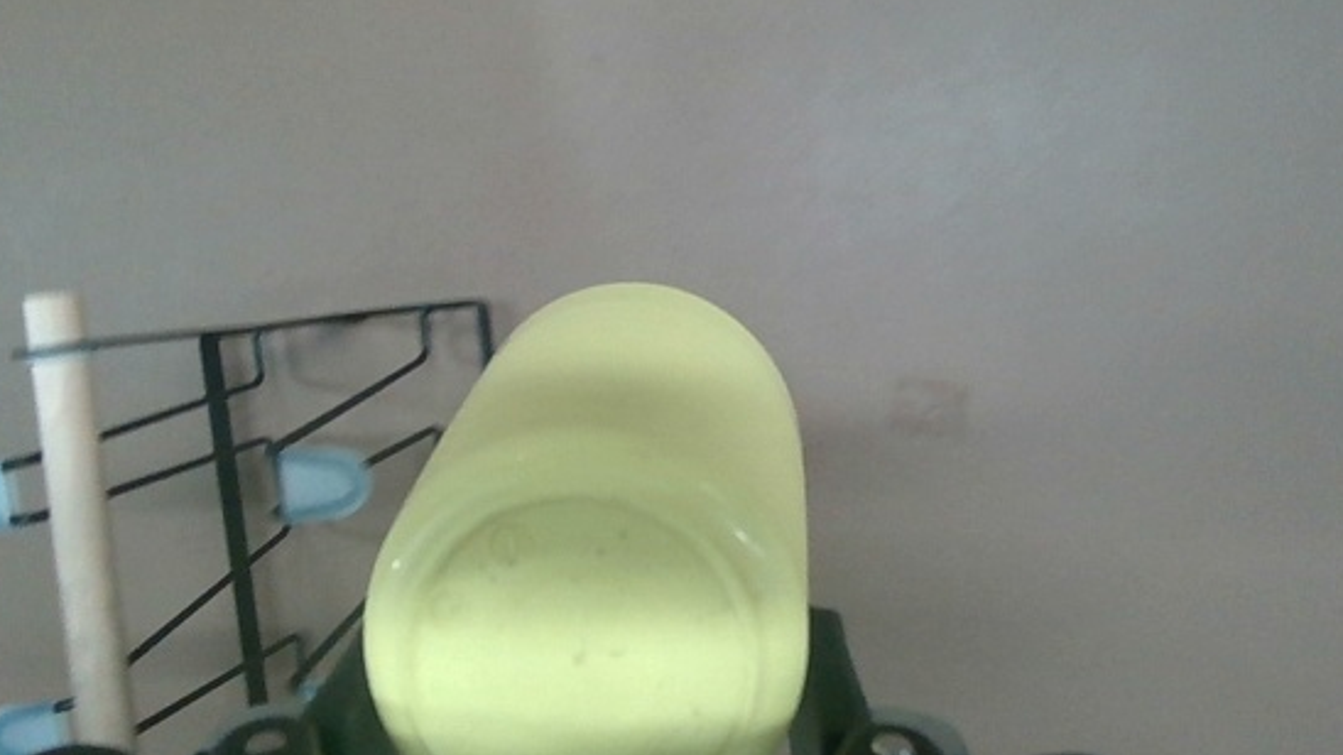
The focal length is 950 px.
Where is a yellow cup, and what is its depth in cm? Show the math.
Position in the image: (584, 609)
Edges: (376, 569), (805, 569)
Span in the image = 805 - 376 = 429 px
Real span: about 5.4 cm
Depth = focal length * real span / span in the image = 950 * 5.4 / 429 = 12.0 cm
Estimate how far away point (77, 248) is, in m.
0.436
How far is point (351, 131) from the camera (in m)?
0.417
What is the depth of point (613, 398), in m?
0.135
